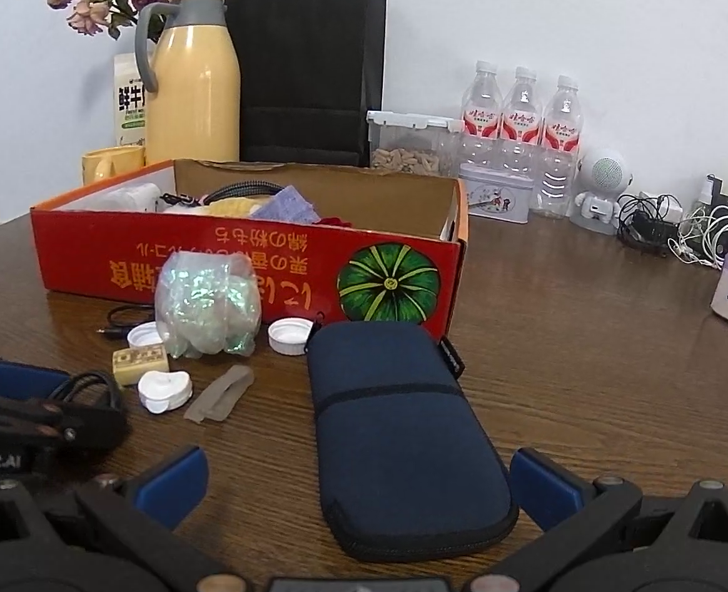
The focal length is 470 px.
1. I want the one farther from the camera, the spot at pixel column 599, row 591 or the spot at pixel column 442, row 28.
the spot at pixel column 442, row 28
2. I want the one farther from the camera, the spot at pixel column 196, row 395 or the spot at pixel column 678, row 102.
the spot at pixel column 678, row 102
3. I want the one farther from the camera, the spot at pixel column 234, row 255 or the spot at pixel column 326, row 466.
the spot at pixel column 234, row 255
4. For this image, determine the depth of the spot at pixel column 174, row 415. Give it in centimeters. No need to be exact. Say it as you would aloud.
twenty-one centimetres
5. Taking depth into account, what's the distance between the spot at pixel column 234, row 255 and the spot at pixel column 442, row 28 in centimeters? No need to be exact. Say it as you would aloud.
sixty-one centimetres
6. For the log: distance between the spot at pixel column 599, row 591 and the spot at pixel column 174, row 415 in centimeters? No need to be exact. Say it as you would aloud.
twenty-one centimetres
